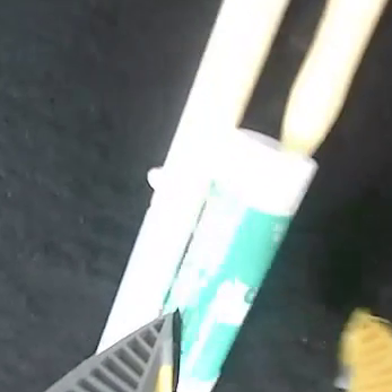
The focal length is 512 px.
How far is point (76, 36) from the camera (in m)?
0.117
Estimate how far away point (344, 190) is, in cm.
12.3
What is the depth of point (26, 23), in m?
0.118
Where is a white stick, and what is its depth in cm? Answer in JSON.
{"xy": [208, 112], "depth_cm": 12.0}
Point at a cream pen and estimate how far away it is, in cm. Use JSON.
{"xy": [336, 53], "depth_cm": 11.3}
